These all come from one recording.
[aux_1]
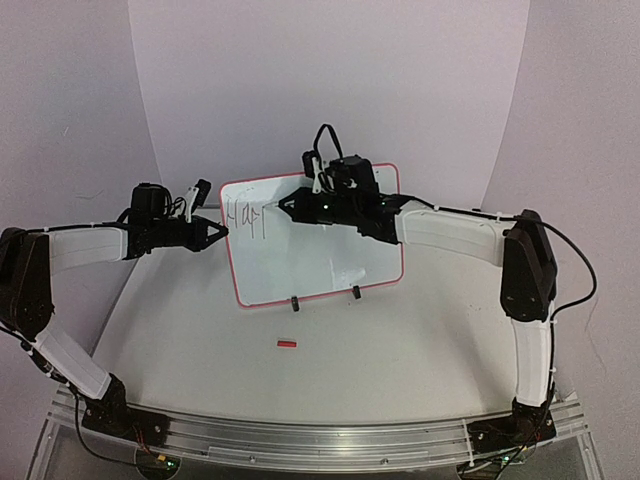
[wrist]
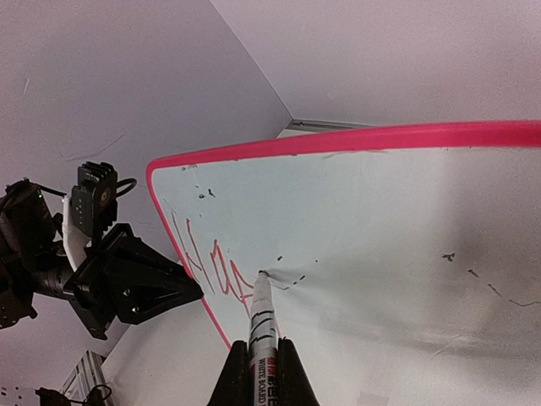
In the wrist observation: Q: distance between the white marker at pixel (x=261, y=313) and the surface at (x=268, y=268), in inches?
1.4 inches.
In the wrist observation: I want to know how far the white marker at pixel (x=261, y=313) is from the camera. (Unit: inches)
4.3 inches.
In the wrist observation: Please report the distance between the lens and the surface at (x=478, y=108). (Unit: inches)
13.4 inches.
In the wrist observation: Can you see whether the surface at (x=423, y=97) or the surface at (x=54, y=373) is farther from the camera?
The surface at (x=54, y=373).
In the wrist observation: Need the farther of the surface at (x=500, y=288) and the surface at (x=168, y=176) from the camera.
The surface at (x=168, y=176).
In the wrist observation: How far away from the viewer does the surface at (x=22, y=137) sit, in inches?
14.5 inches.
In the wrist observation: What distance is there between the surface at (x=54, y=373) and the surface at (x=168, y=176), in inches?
26.8 inches.
